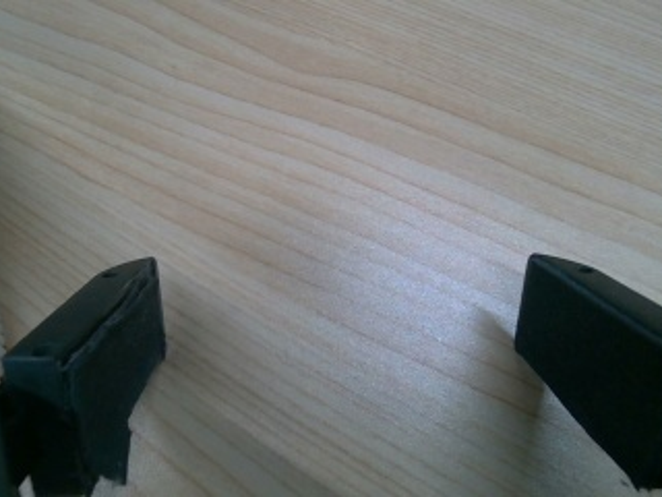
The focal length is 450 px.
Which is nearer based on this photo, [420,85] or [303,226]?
[303,226]

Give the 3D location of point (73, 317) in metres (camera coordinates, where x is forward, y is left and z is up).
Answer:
(0.065, 0.038, -0.010)

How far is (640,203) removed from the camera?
132 millimetres

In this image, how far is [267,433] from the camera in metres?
0.096

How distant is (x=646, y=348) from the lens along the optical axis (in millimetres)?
66

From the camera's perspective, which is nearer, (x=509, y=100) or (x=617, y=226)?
(x=617, y=226)

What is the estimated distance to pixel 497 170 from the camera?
13.5cm

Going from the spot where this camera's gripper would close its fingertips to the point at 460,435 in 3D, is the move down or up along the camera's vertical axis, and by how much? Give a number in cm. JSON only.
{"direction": "down", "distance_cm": 3.4}

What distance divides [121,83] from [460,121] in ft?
0.361

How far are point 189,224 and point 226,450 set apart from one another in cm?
5.8

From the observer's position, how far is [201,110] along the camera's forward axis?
0.139 metres

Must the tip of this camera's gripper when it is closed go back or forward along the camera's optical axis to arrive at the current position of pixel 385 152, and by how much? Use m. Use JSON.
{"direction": "forward", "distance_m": 0.022}

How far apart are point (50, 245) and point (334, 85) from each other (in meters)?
0.097

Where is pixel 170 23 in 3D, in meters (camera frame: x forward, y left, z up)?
(0.159, 0.058, 0.081)

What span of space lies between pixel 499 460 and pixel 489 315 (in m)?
0.033

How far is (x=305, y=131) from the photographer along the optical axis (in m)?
0.137

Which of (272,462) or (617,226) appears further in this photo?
(617,226)

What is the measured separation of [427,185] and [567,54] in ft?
0.261

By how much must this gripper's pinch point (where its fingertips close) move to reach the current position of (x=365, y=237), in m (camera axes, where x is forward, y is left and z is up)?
(0.008, -0.007, 0.009)

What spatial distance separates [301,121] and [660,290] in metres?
0.108

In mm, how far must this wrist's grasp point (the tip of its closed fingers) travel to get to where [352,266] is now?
6

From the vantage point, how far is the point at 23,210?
118mm

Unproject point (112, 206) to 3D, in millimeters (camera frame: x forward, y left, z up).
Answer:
(120, 60, 12)

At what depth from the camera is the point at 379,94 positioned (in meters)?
0.147

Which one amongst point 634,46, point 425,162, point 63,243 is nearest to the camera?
point 63,243

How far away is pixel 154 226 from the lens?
0.118 meters

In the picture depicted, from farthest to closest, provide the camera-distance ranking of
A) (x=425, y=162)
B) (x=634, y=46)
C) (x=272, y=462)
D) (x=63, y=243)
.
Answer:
(x=634, y=46) > (x=425, y=162) > (x=63, y=243) > (x=272, y=462)
